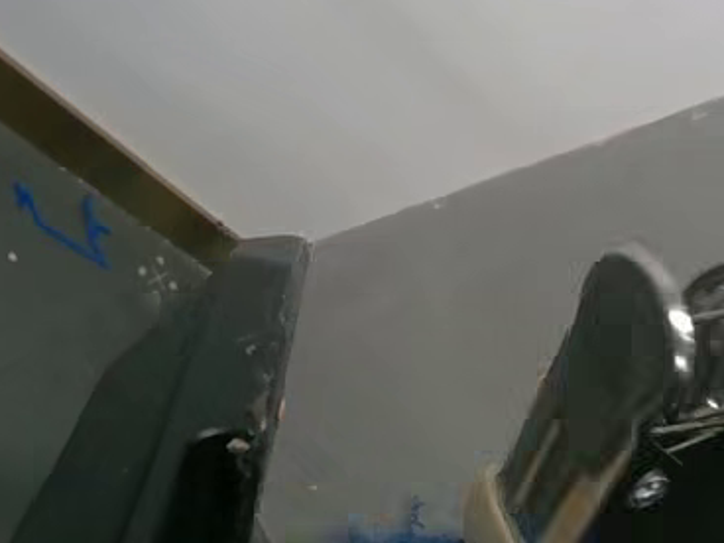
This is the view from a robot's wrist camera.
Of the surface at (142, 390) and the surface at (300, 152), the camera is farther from the surface at (300, 152).
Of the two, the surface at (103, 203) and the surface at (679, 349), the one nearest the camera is the surface at (679, 349).
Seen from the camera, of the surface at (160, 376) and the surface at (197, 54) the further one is the surface at (197, 54).
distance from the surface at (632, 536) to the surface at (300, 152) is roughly 82.5 cm
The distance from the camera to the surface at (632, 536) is 7.1 cm.
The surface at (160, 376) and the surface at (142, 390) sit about 0.2 cm from each other.
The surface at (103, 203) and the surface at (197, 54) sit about 23.4 cm from each other.
